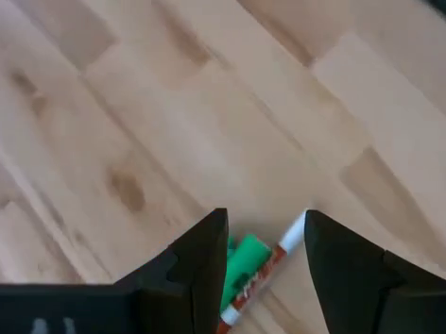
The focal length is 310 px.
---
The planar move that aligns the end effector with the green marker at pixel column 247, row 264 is 0.8 cm left and 6.5 cm down.
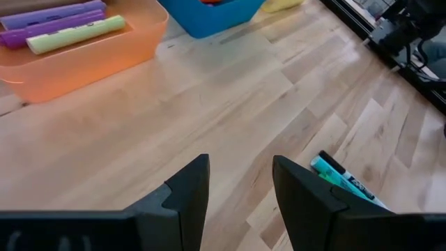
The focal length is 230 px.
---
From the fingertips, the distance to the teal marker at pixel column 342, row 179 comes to 27.8 cm.
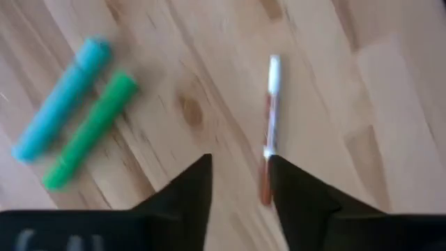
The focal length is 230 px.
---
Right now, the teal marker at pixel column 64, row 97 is 17.7 cm from the gripper tips.
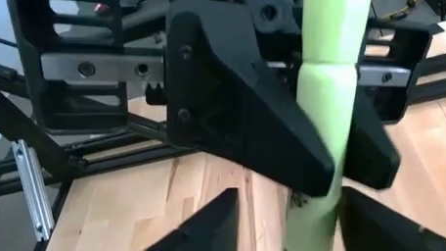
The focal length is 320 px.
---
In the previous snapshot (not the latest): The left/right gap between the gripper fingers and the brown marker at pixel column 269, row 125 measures 3.1 cm right.
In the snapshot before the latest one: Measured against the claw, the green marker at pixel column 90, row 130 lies left.
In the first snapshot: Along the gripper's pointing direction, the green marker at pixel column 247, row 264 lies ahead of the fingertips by 6.6 cm.
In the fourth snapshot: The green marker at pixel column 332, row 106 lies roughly 3.8 cm from the fingertips.
